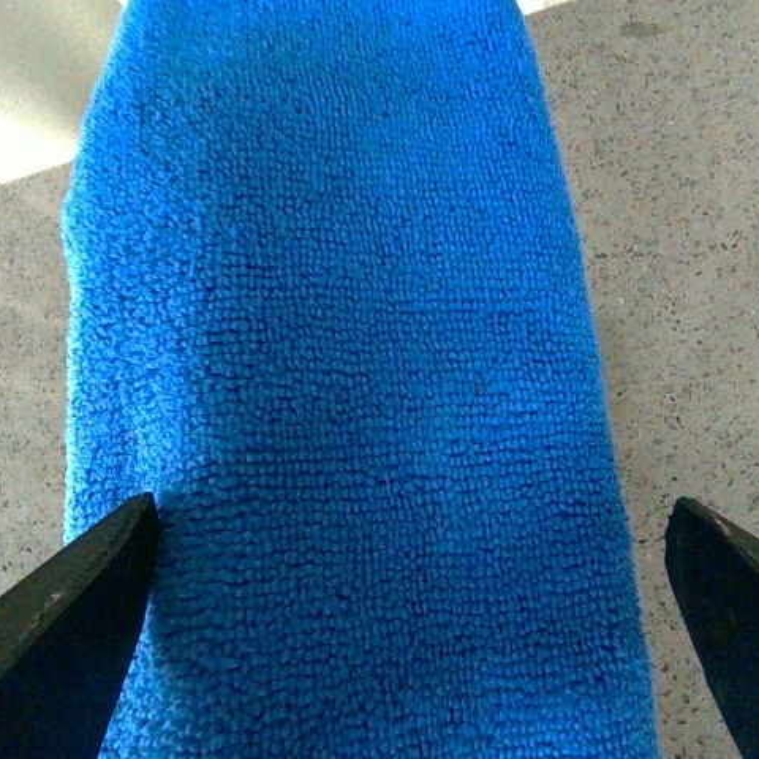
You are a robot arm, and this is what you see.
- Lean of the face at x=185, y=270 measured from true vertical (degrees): 81
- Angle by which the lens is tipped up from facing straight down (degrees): 25
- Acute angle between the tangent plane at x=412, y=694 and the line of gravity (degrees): 59
